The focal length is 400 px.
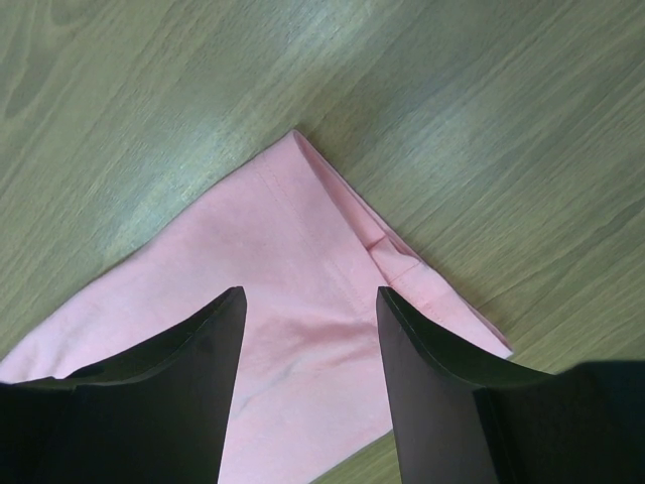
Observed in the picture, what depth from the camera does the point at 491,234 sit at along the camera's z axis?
0.761 feet

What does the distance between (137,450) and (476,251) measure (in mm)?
212

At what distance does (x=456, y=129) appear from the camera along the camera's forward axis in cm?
20.9

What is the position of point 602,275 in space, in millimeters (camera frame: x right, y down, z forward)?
(171, 20, 242)

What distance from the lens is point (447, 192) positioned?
222 millimetres

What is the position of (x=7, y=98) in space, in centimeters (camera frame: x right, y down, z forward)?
(-16.6, -7.6, 20.4)

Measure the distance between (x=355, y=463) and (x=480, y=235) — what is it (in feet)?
0.678

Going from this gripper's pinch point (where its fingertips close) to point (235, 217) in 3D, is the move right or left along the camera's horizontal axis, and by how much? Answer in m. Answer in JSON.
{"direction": "left", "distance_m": 0.044}

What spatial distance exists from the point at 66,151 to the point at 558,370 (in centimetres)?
33.9

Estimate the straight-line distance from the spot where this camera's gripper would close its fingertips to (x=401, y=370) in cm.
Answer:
5.5

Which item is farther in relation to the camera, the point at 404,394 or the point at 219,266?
the point at 219,266

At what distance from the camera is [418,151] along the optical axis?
21.3 cm

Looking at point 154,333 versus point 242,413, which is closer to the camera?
point 154,333

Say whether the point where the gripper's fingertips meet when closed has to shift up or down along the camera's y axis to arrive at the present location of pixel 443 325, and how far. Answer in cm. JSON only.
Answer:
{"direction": "down", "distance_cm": 3.1}

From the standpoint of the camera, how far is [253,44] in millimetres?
194

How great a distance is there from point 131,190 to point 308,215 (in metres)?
0.102

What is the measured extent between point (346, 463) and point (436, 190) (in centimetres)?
22.8

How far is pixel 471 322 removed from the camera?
9.64 inches

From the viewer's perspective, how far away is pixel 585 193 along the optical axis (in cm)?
22.2

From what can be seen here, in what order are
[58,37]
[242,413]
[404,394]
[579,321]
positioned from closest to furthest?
[404,394] < [58,37] < [579,321] < [242,413]

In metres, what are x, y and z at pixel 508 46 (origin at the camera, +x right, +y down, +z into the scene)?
(0.090, -0.097, 0.193)

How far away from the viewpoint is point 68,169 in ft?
0.719

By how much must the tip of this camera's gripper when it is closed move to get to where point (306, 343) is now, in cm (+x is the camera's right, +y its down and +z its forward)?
(-0.6, 4.6, 11.4)

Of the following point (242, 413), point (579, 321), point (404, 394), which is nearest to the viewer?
point (404, 394)

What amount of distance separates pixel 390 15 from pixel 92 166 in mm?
177

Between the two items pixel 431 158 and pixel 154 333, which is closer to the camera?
pixel 431 158

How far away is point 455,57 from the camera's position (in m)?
0.195
